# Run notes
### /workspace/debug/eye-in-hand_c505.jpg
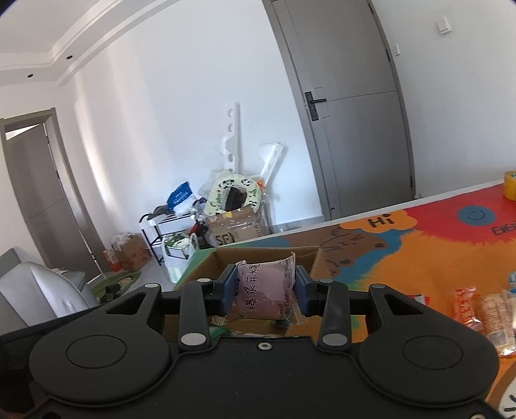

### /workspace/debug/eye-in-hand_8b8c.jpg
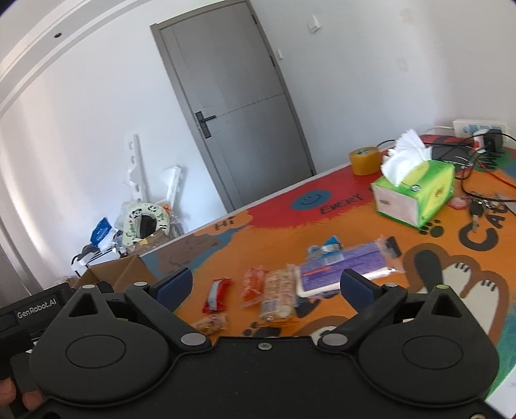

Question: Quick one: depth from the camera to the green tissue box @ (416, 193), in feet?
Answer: 0.9

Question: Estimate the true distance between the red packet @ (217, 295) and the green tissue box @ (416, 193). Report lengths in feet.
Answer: 1.0

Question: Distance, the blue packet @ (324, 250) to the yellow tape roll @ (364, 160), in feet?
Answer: 1.0

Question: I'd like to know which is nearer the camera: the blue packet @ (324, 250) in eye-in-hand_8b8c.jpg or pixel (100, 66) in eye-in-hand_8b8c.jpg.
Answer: blue packet @ (324, 250) in eye-in-hand_8b8c.jpg

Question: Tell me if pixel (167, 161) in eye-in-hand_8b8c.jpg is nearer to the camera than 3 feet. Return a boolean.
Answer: False

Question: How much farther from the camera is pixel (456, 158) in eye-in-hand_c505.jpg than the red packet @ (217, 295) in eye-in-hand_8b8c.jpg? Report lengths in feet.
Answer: 2.4

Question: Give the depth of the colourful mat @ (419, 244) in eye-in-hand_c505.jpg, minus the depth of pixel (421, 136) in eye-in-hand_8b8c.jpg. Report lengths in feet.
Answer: -1.0

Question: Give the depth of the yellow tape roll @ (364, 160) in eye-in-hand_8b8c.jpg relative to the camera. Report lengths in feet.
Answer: 1.7

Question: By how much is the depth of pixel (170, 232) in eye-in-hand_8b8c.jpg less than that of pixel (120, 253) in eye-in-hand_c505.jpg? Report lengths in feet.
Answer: 1.3

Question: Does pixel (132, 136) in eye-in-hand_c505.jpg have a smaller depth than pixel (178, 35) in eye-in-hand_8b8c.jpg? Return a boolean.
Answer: False

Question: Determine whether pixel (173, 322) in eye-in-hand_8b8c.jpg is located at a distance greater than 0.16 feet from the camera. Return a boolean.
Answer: True

